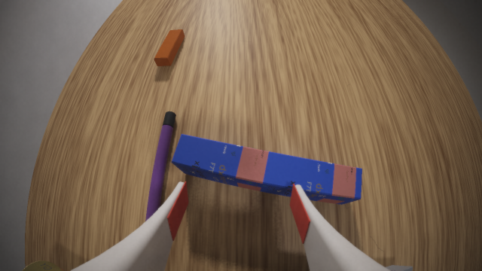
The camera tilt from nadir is 25°.
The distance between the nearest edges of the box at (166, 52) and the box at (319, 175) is 10.6 centimetres.
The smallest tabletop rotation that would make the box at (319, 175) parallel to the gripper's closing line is 12°.
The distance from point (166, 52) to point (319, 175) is 19.2 centimetres.
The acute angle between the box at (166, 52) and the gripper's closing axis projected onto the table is 84°.
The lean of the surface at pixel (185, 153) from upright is 90°.
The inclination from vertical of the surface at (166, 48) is 89°.
